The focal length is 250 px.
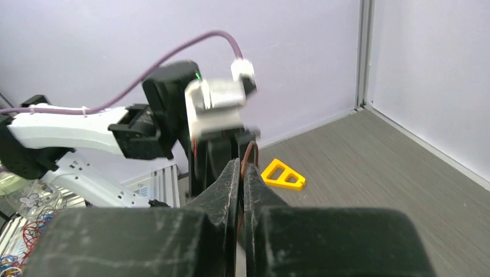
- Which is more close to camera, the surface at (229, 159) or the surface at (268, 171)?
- The surface at (229, 159)
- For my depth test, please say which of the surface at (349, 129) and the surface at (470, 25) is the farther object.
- The surface at (349, 129)
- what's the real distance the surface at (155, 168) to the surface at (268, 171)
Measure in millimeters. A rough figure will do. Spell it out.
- Four hundred five millimetres
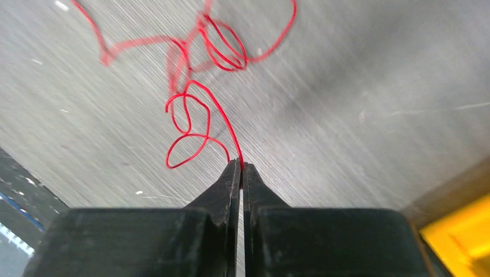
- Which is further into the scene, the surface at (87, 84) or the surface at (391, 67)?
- The surface at (87, 84)
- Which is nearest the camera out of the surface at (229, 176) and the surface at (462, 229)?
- The surface at (229, 176)
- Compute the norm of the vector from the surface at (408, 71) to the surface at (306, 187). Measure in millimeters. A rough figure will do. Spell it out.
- One hundred twenty-five millimetres
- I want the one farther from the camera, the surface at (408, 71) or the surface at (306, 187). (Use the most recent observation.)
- The surface at (306, 187)
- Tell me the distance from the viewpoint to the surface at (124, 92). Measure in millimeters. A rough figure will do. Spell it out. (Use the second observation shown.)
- Two hundred thirty millimetres
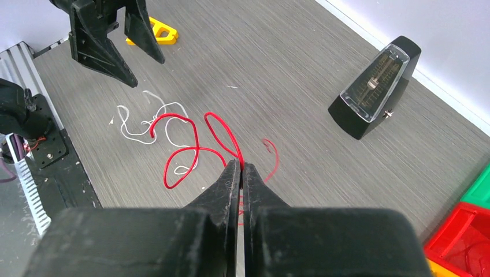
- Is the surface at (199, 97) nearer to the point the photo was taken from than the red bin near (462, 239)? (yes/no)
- No
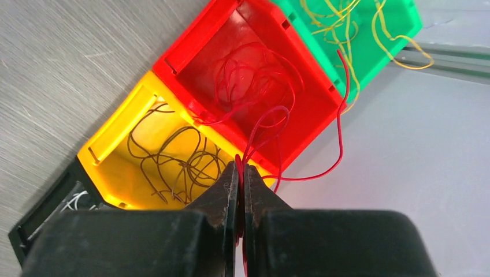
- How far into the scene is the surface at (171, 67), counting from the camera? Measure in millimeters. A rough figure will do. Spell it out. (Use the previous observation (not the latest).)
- Six hundred twenty-two millimetres
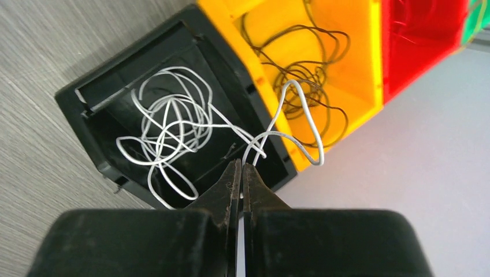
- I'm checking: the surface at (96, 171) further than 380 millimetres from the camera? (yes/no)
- No
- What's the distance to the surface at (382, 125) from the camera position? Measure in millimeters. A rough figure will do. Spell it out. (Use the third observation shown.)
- Five hundred eighteen millimetres
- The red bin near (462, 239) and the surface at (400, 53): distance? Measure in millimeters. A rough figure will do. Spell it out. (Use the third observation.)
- Three hundred thirty-eight millimetres
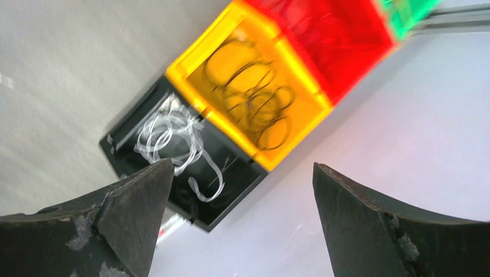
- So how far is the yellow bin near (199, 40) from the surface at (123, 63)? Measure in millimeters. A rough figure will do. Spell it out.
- One hundred two millimetres
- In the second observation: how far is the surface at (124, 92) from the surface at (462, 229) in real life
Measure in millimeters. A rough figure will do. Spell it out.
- Two hundred ninety-five millimetres
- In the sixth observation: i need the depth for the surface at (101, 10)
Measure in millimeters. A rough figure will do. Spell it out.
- Two hundred eighty-seven millimetres
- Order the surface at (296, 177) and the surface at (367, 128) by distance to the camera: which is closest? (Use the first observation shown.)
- The surface at (296, 177)
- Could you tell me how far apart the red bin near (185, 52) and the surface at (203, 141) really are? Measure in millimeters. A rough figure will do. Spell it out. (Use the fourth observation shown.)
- One hundred twenty-five millimetres
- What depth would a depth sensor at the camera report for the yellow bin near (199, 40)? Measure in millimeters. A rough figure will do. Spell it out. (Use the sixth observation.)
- Two hundred ninety-four millimetres
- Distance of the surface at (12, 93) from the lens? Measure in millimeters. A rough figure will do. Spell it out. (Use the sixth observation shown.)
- Two hundred eighty-eight millimetres
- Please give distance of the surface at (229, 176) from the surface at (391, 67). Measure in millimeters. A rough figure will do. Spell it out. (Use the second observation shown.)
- One hundred fifty-one millimetres
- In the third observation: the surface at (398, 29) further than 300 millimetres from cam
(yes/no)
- Yes
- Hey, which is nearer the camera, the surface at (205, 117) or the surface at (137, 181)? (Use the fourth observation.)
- The surface at (205, 117)
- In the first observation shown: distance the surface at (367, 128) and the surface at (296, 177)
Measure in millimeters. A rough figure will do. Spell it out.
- Three hundred ten millimetres
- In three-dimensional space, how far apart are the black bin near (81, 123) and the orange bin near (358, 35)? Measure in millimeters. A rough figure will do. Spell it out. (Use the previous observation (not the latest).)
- Two hundred thirty-seven millimetres
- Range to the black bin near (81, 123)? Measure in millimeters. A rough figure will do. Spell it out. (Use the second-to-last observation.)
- One hundred sixty-seven millimetres
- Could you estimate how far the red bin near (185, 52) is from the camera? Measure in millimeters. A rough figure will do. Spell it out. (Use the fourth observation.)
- Two hundred forty-two millimetres
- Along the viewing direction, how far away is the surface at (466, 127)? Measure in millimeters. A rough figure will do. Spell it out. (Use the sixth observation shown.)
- Two hundred eighty-six millimetres
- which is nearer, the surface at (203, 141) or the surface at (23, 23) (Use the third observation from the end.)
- The surface at (23, 23)
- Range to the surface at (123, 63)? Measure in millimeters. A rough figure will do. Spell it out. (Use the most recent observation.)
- Three hundred twelve millimetres
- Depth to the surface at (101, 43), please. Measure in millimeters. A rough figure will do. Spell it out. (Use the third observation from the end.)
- Two hundred fifty-three millimetres
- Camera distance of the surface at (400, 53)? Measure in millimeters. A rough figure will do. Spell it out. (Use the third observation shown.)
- Three hundred forty-nine millimetres
